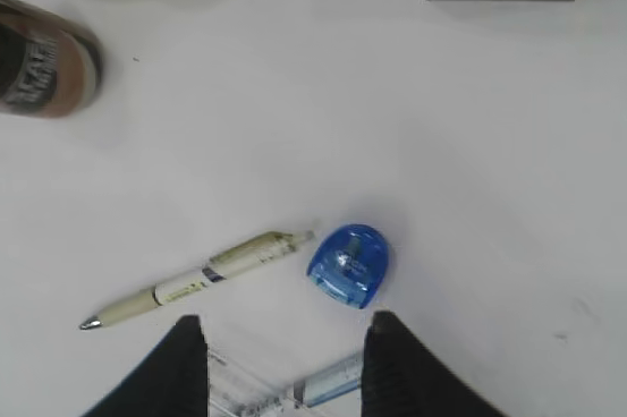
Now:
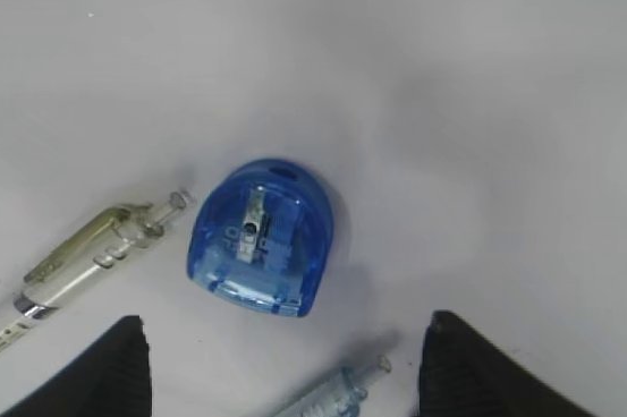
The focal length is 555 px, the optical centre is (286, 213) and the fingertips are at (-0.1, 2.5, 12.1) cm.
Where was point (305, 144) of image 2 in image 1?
[382, 220]
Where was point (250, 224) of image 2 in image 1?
[346, 253]
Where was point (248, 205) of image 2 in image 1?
[350, 242]
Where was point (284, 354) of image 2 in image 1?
[342, 334]
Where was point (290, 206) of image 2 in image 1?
[371, 247]
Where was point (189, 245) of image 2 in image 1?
[312, 258]
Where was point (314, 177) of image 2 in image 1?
[383, 238]
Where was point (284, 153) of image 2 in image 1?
[370, 224]
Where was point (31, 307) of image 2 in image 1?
[211, 274]
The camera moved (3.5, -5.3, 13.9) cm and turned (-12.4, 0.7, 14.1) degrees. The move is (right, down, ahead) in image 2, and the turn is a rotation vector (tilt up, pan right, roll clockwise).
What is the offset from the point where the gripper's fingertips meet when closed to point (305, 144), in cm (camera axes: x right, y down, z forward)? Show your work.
Match in image 1: (382, 220)
Lens distortion: small
Corrected for the turn = (382, 220) rotated by (12.4, -0.7, -14.1) degrees = (361, 76)
Shift in y = 76 − 144 = -68 px
Pixels from centre = 76 − 213 = -137 px
Depth = (focal length × move down − pixels from centre × move ahead) ÷ shift = (555 × (-5.3) − (-137) × 13.9) ÷ (-68) = (-2941.5 − (-1904.3)) ÷ (-68) = -1037.2 ÷ (-68) = 15.3 cm
Right of the camera = (x − centre x) × depth ÷ focal length = (305 − 286) × 15.3 ÷ 555 = 0.5 cm
Down from the camera = (y − centre y) × depth ÷ focal length = (144 − 213) × 15.3 ÷ 555 = -1.9 cm
From the fingertips = (right, down, depth) − fingertips = (0.5, -1.9, 15.3) − (-0.1, 2.5, 12.1) = (0.6, -4.4, 3.2) cm
Between the fingers? no
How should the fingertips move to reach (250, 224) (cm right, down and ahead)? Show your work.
Match in image 1: (346, 253)
Lens distortion: small
Corrected for the turn = (346, 253) rotated by (12.4, -0.7, -14.1) degrees = (333, 118)
Shift in y = 118 − 224 = -106 px
Pixels from centre = 118 − 213 = -95 px
Depth = (focal length × move down − pixels from centre × move ahead) ÷ shift = (555 × (-5.3) − (-95) × 13.9) ÷ (-106) = (-2941.5 − (-1320.5)) ÷ (-106) = -1621 ÷ (-106) = 15.3 cm
Right of the camera = (x − centre x) × depth ÷ focal length = (250 − 286) × 15.3 ÷ 555 = -1.0 cm
Down from the camera = (y − centre y) × depth ÷ focal length = (224 − 213) × 15.3 ÷ 555 = 0.3 cm
From the fingertips = (right, down, depth) − fingertips = (-1.0, 0.3, 15.3) − (-0.1, 2.5, 12.1) = (-0.9, -2.2, 3.2) cm
Between the fingers? no
